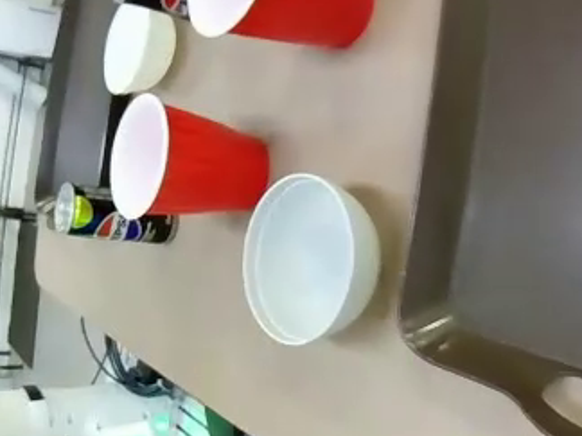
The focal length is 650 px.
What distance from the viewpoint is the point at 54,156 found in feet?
3.266

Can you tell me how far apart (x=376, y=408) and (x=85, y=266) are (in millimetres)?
560

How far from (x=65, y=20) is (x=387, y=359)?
0.816 meters

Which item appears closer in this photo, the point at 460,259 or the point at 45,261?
the point at 460,259

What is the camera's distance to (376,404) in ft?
1.378

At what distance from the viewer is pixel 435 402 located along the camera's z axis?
0.382 meters

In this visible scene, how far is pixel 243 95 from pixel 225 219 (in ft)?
0.372

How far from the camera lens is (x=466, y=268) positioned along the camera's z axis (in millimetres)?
372

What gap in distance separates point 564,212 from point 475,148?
0.072m

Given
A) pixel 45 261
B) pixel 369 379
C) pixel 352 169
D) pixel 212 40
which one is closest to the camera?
pixel 369 379

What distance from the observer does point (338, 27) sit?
1.473ft

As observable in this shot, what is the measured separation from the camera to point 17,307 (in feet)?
12.727

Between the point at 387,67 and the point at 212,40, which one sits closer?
the point at 387,67

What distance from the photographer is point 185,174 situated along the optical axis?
0.477 m

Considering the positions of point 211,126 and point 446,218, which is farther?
point 211,126

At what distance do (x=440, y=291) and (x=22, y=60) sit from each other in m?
3.999

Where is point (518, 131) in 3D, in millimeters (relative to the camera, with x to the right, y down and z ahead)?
(128, -50, 351)

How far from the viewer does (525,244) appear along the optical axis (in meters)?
0.342

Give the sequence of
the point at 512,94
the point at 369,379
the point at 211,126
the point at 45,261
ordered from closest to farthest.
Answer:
the point at 512,94 → the point at 369,379 → the point at 211,126 → the point at 45,261

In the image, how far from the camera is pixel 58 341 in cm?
337.8

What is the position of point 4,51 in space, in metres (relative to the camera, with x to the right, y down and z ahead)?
(-1.716, -1.045, 3.608)

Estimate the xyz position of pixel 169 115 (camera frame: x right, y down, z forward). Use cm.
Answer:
(-8.9, -7.7, 47.3)

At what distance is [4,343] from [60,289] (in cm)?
339.6
